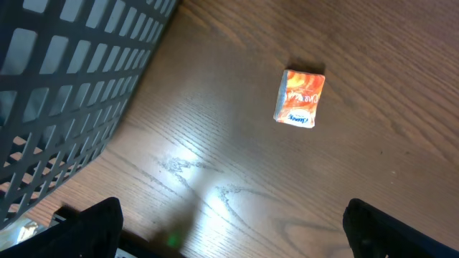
**Report the distance the red chocolate snack-bar wrapper @ x=302, y=84 lies ahead of the fingertips along the gripper's heading. Give it in cm. Digits only.**
24.1

**Which way should the end effector shift to line up with the red chocolate snack-bar wrapper @ x=302, y=84, left or right?**
right

